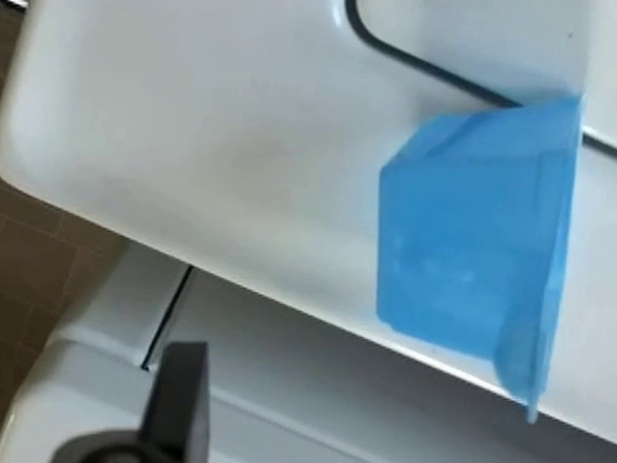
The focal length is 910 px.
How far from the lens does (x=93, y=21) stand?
0.266m

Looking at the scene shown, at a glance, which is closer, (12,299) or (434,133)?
(434,133)

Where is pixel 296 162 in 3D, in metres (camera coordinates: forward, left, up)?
(0.280, 0.004, 0.021)

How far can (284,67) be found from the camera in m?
0.270

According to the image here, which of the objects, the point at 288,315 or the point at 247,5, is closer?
the point at 247,5

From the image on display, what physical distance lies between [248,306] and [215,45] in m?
0.171

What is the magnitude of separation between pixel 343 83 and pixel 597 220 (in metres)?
0.090

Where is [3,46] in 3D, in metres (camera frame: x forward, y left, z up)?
(1.188, 0.401, 0.242)

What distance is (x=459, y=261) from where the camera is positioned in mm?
216

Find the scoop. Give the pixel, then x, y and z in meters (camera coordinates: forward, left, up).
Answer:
(475, 233), at (0.214, -0.039, -0.001)

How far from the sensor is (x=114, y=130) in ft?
0.909

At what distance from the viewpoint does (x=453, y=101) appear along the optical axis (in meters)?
0.273

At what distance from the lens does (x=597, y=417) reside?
305 mm

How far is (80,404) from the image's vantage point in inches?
12.37

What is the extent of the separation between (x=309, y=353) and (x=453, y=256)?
7.40 inches

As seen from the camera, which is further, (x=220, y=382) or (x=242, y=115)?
(x=220, y=382)

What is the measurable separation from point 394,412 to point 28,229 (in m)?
1.003

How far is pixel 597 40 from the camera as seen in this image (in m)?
0.265
